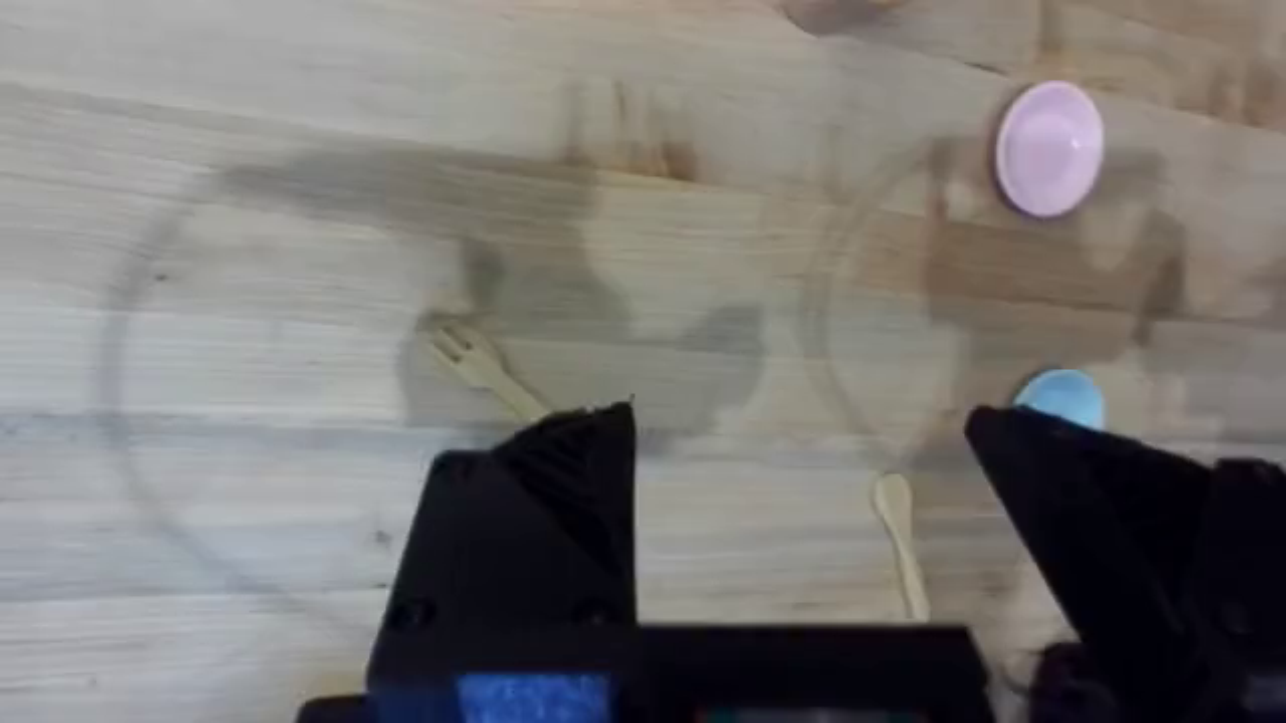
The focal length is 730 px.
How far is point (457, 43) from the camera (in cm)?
35.1
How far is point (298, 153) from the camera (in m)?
0.339
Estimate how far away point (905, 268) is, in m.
0.444
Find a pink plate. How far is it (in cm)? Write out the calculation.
Location: (1051, 129)
Edges: (1049, 83), (1049, 215)
Size in pixels = 215 - 83 = 132 px
Real size: about 7.8 cm
Distance from the camera = focal length * real size / size in pixels = 730 * 7.8 / 132 = 43.1 cm
